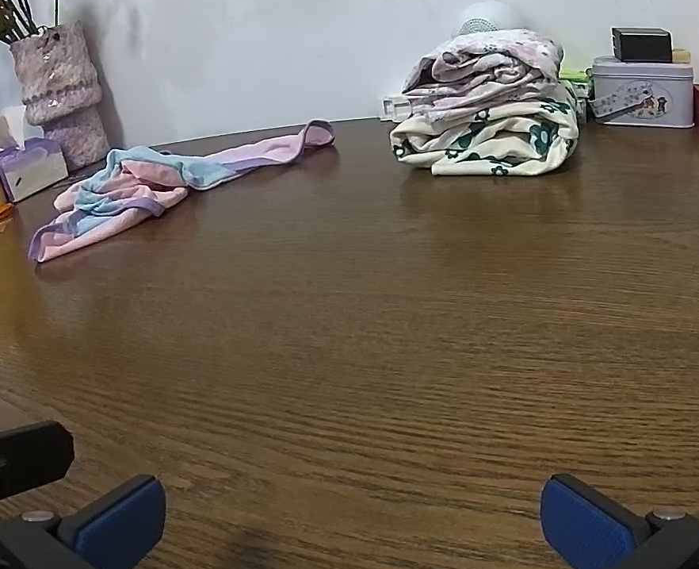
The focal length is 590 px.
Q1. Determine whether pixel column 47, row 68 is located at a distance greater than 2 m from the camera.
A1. No.

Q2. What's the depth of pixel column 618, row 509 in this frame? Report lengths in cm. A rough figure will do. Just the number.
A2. 10

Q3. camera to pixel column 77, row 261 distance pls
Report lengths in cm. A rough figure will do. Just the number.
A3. 46

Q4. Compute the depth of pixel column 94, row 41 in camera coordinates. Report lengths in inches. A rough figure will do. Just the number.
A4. 34

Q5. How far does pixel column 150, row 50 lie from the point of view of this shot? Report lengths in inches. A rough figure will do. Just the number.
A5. 33

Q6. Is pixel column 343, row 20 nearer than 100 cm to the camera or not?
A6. Yes.

